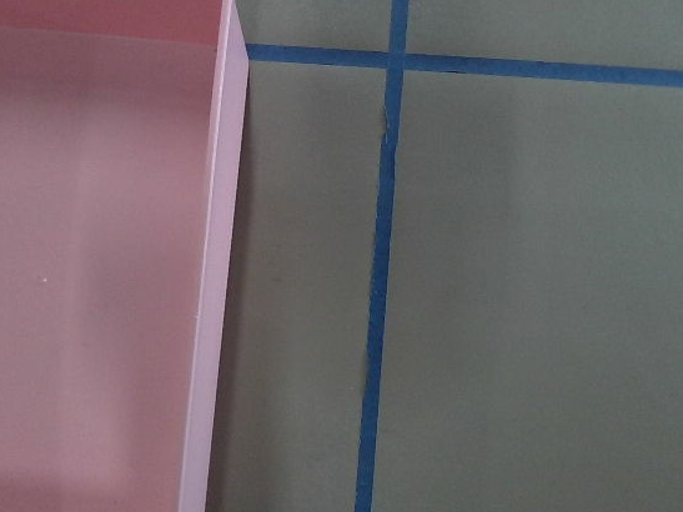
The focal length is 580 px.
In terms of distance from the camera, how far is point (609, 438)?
361 mm

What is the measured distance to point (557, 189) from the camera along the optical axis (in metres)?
0.357

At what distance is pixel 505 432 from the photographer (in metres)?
0.361

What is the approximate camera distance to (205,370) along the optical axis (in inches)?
11.53

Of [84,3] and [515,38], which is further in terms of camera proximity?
[515,38]

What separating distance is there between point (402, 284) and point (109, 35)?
0.238 meters

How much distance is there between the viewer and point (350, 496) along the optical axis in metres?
0.361

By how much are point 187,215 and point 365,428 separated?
17.1 centimetres

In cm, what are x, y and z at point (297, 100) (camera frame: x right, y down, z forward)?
(-2.7, -9.6, 35.5)

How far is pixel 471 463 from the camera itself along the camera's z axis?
361 millimetres

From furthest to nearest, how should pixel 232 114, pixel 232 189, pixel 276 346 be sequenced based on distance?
1. pixel 276 346
2. pixel 232 189
3. pixel 232 114

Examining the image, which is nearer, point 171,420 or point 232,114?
point 232,114

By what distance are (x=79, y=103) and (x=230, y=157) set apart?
0.119 meters

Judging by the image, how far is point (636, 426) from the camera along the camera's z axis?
0.361 metres

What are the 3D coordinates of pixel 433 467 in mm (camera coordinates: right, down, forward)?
(57, 130, 361)

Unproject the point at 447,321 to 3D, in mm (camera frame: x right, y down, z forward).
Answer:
(65, 40, 359)

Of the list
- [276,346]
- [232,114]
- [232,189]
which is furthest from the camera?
[276,346]

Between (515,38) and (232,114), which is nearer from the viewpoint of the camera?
(232,114)

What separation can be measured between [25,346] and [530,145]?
336 millimetres

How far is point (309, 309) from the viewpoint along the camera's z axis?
358 mm

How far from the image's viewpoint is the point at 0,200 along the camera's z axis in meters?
0.353

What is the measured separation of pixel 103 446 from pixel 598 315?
31.6 cm

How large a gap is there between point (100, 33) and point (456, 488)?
35.6 centimetres
